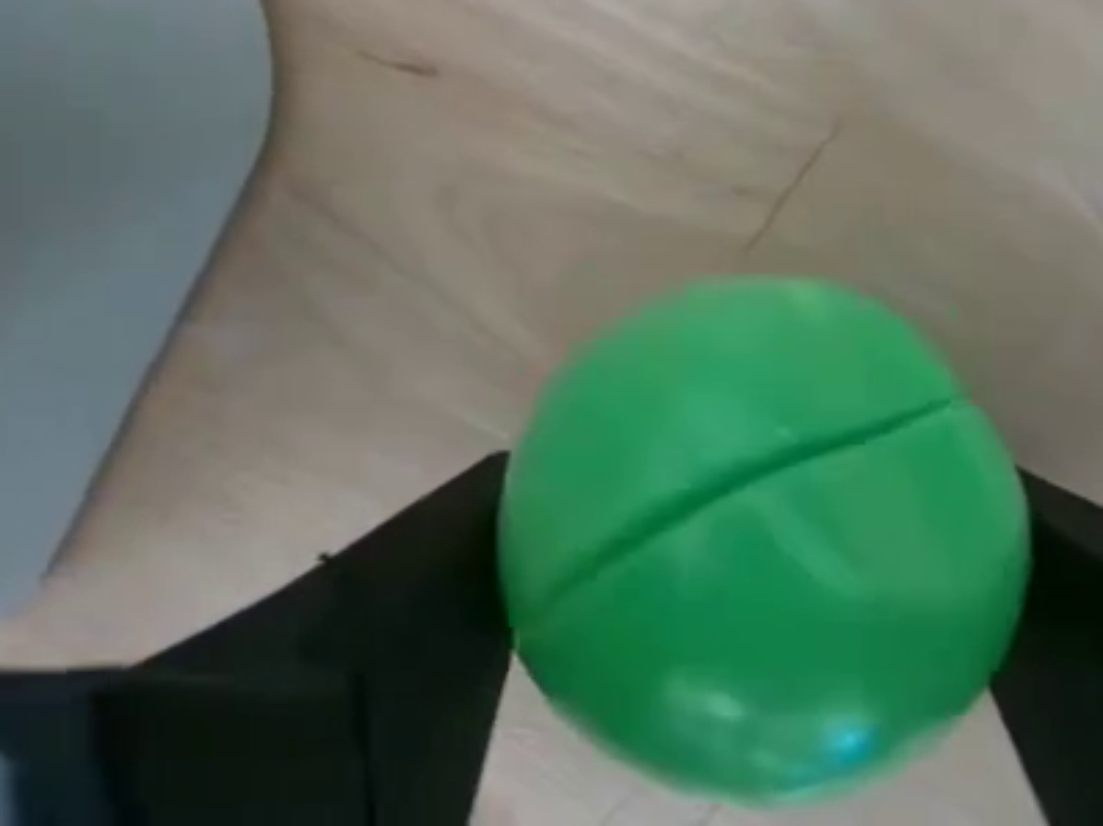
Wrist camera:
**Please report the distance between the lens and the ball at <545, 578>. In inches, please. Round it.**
approximately 3 in

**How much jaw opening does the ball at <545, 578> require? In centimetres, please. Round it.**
approximately 5 cm

